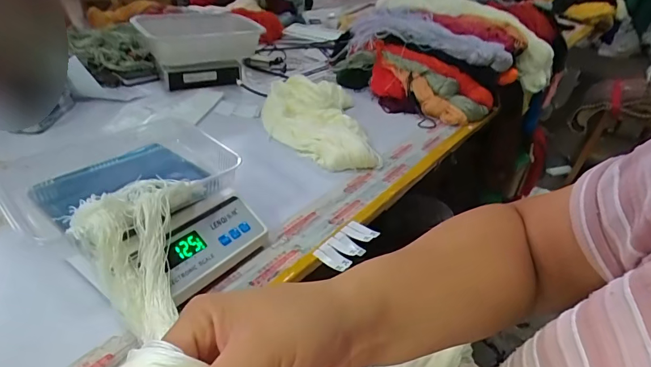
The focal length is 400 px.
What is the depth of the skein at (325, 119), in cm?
82.8
